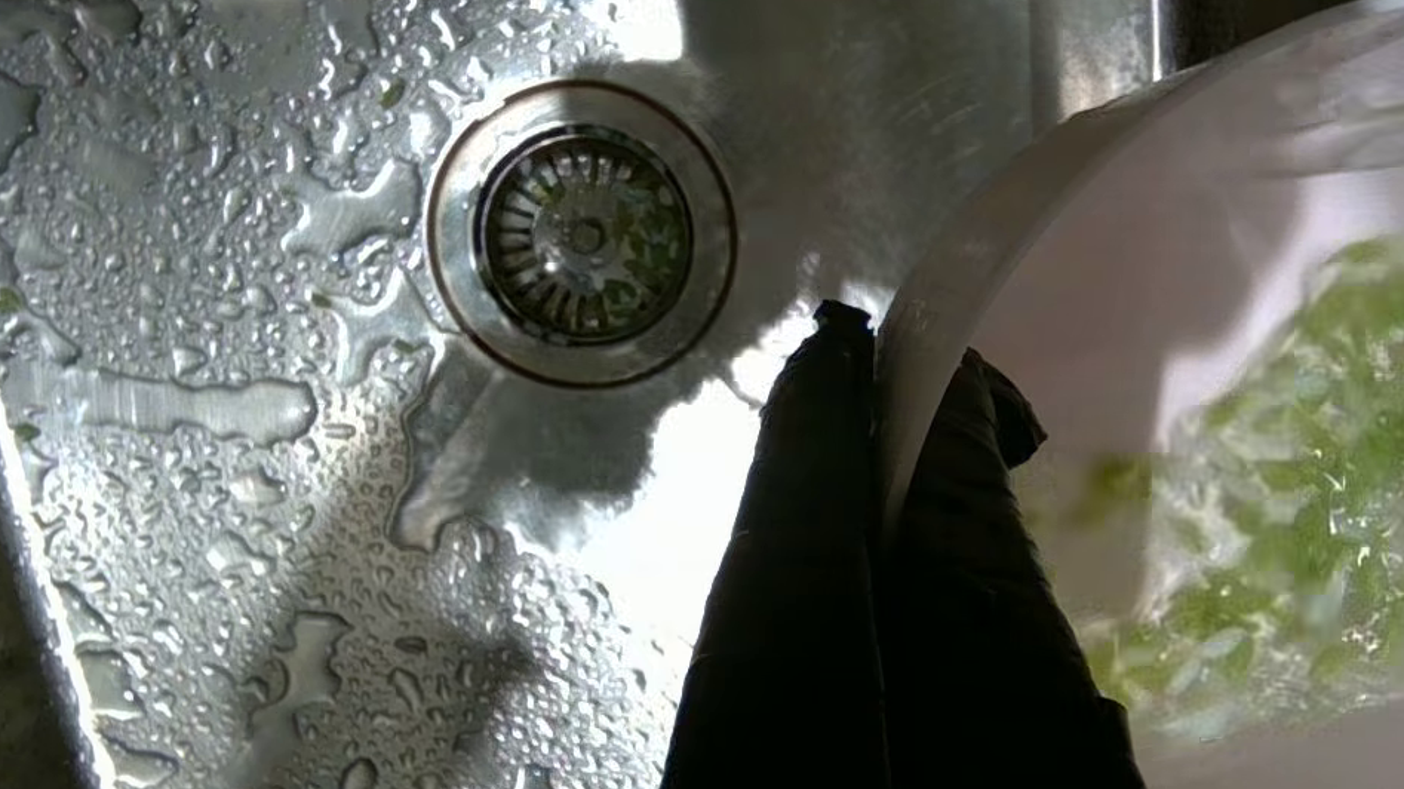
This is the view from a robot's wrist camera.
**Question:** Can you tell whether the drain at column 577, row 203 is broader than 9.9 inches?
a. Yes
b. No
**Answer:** b.

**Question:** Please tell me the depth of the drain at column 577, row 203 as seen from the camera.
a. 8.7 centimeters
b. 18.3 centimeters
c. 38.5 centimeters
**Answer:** c.

